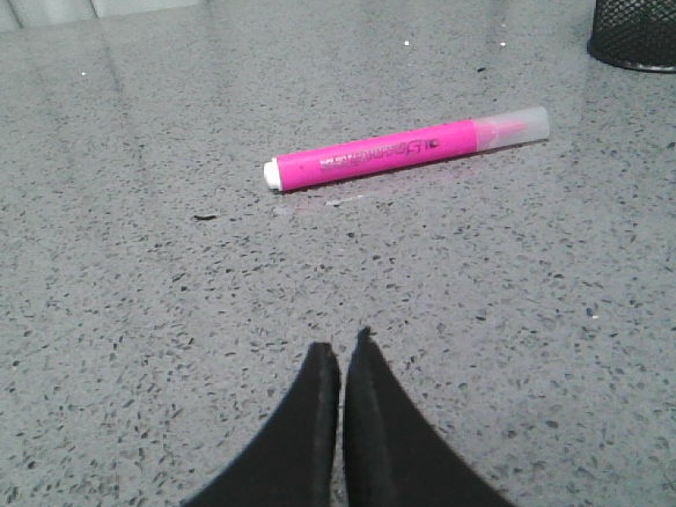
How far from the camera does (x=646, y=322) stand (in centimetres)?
17.5

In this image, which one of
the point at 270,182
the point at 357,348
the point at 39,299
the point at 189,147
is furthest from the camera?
the point at 189,147

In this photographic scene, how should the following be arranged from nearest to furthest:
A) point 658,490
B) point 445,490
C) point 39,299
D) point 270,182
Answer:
point 445,490 → point 658,490 → point 39,299 → point 270,182

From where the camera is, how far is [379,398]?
91 mm

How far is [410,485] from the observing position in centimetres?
6.9

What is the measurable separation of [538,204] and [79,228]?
19.6 centimetres

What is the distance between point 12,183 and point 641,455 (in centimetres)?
29.6

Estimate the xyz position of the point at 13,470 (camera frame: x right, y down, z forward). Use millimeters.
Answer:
(-88, 59, 161)

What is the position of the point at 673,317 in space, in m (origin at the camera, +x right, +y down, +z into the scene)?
(0.102, 0.019, 0.175)

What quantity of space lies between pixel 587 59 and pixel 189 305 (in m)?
0.27

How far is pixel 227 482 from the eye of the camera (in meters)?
0.07

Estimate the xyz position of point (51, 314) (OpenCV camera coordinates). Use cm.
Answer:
(-10.3, 2.2, 21.0)

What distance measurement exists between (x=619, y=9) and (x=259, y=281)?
0.27 metres

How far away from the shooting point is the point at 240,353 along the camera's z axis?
185mm

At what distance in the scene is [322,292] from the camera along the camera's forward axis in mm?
202

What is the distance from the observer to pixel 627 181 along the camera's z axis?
23.3 cm

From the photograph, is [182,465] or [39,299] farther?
[39,299]

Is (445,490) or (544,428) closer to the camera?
(445,490)

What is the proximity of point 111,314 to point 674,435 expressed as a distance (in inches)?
6.96

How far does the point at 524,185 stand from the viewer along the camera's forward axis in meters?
0.24

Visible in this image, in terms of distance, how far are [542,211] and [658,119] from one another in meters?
0.10

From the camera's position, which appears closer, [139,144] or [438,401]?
[438,401]

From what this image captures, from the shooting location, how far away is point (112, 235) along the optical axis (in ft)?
0.81
